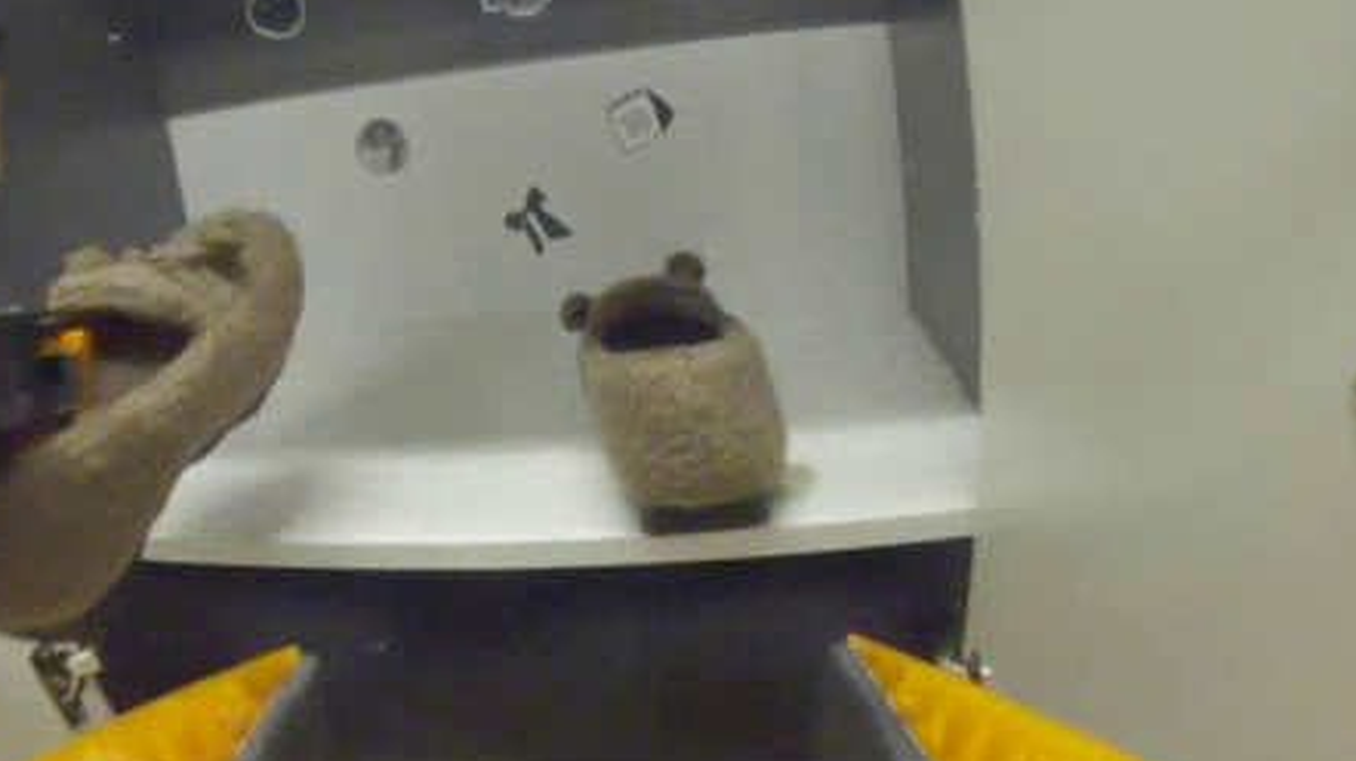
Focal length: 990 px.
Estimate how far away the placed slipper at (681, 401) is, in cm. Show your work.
Actual size ≈ 7.0 cm
Edges: (600, 433), (769, 368)
Size in pixels = √((769 - 600)² + (433 - 368)²) = 181 px
Depth = focal length · actual size / size in pixels = 990 · 7.0 / 181 = 38.3 cm
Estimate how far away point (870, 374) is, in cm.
53.4
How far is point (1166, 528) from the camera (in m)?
0.210
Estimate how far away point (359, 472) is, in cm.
47.8
